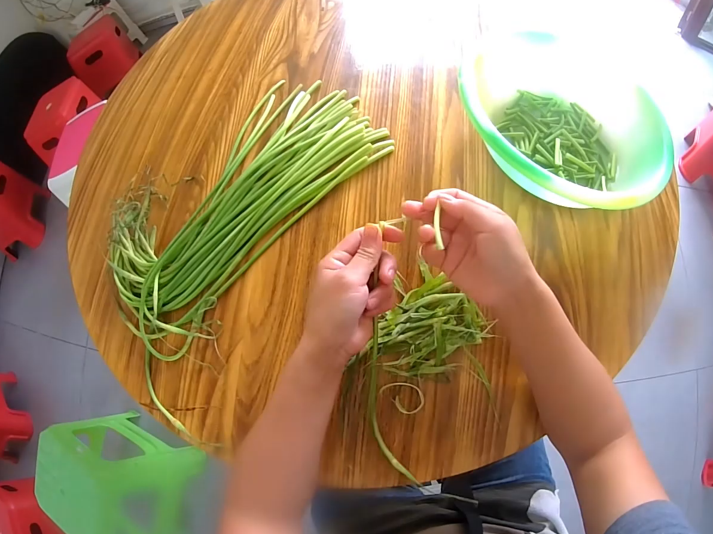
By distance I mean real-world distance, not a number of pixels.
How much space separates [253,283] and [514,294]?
0.927ft

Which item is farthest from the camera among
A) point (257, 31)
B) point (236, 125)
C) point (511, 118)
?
point (257, 31)

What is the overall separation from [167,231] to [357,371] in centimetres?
31.3

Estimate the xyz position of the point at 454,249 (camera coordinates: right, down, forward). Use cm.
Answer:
(9.1, -1.6, 33.2)

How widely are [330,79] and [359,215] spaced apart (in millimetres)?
247

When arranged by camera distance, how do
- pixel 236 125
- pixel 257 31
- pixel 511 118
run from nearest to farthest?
1. pixel 511 118
2. pixel 236 125
3. pixel 257 31

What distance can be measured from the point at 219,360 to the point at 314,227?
191mm

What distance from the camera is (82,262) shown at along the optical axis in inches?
17.71

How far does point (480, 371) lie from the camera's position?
35.7 centimetres

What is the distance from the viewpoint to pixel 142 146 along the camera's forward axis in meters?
0.516

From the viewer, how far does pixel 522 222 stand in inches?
16.04

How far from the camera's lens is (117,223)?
46.5cm

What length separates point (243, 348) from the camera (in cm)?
39.3

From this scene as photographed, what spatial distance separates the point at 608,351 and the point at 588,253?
0.123 metres

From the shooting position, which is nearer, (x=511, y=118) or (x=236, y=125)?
(x=511, y=118)

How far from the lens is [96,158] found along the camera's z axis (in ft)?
1.708

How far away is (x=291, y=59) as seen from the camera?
0.541m

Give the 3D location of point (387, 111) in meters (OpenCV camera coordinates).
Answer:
(0.043, -0.217, 0.481)

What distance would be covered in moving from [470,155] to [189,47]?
60.3cm

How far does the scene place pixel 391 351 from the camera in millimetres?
372

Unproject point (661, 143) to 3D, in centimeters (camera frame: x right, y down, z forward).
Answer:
(39.3, -15.7, 33.2)
